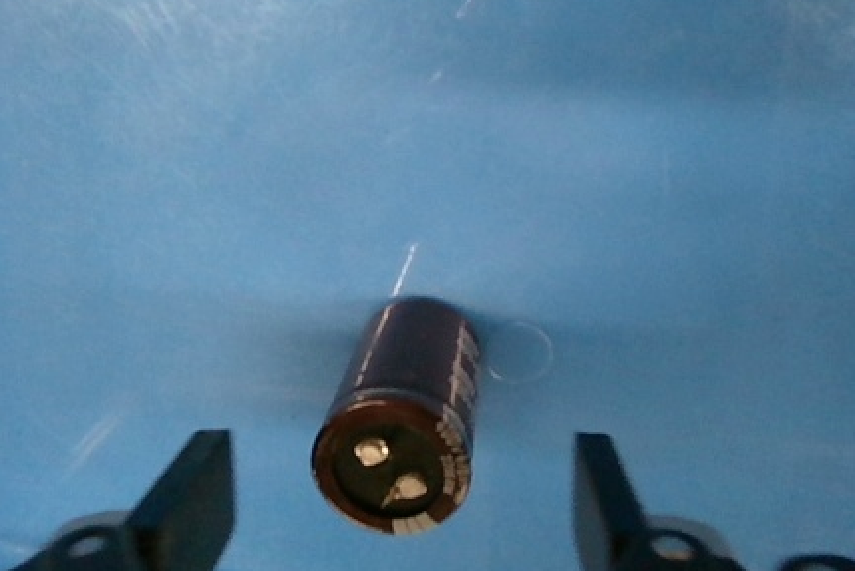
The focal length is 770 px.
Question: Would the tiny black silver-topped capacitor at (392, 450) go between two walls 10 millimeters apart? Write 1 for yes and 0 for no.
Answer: 0

